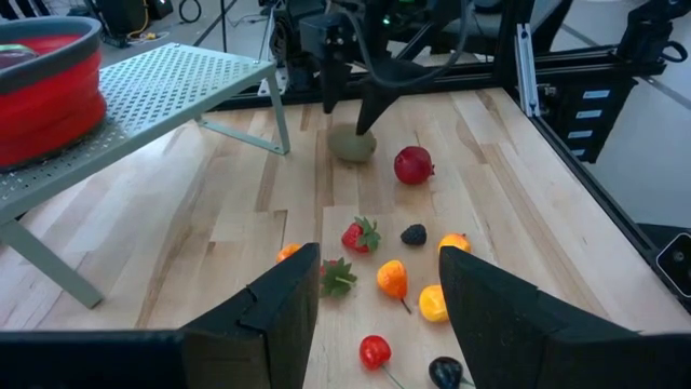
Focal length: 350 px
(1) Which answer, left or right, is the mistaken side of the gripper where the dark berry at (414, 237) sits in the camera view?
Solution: left
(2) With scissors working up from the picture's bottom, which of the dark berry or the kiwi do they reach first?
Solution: the dark berry
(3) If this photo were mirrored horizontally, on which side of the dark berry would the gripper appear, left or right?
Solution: right
